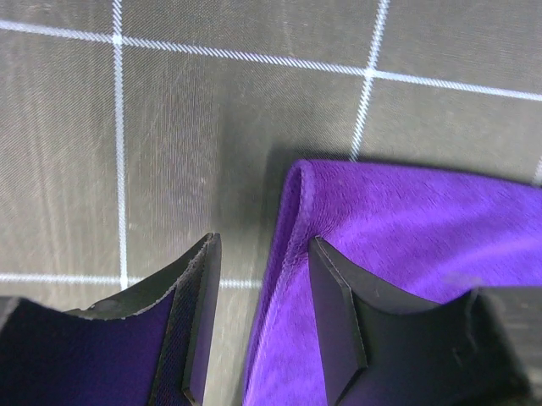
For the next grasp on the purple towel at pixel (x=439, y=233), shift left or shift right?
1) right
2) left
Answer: 1)
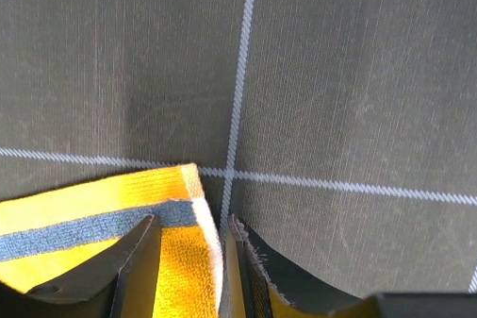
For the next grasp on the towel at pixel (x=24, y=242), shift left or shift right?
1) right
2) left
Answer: 2)
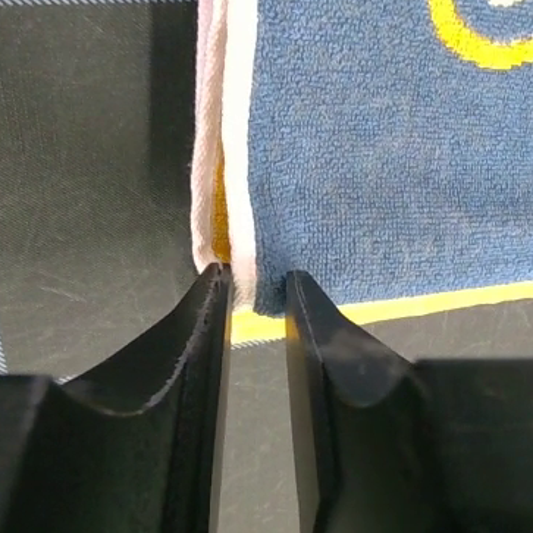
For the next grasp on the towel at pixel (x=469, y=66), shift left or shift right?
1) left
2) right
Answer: 2)
